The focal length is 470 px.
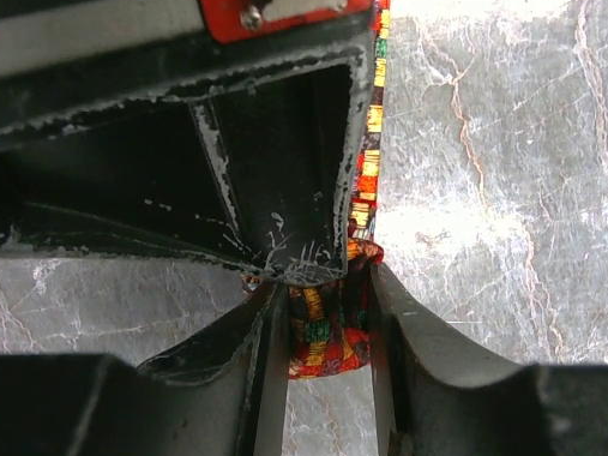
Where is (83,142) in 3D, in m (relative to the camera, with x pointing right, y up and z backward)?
(-0.034, 0.013, -0.075)

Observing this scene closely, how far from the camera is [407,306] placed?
0.338 feet

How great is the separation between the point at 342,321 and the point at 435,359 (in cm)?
7.0

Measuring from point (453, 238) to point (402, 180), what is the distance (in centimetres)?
2.9

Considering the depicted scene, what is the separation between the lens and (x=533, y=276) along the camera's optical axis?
6.75 inches

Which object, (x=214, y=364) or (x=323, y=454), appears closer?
(x=214, y=364)

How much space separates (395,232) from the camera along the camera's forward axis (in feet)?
0.540

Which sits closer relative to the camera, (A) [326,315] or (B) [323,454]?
(A) [326,315]

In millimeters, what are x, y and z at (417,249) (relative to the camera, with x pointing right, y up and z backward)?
(41, -7, -167)

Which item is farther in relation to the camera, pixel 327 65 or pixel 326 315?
pixel 326 315

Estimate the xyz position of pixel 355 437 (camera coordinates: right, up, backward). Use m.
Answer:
(0.021, -0.083, -0.188)

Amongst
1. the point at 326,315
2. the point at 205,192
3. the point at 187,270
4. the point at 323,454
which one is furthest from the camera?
the point at 323,454

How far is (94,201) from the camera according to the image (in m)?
0.083

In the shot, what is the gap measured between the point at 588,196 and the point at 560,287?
0.036 meters

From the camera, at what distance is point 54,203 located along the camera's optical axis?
8.1 cm

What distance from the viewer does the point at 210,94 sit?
0.059 m

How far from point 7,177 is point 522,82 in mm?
147

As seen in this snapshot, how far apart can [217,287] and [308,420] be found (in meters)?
0.065

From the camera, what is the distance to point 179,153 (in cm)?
8.1

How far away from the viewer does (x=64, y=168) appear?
77mm

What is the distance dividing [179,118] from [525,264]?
0.142 m

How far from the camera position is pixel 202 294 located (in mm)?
168

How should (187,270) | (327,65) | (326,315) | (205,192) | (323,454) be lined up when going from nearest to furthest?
(327,65) → (205,192) → (326,315) → (187,270) → (323,454)
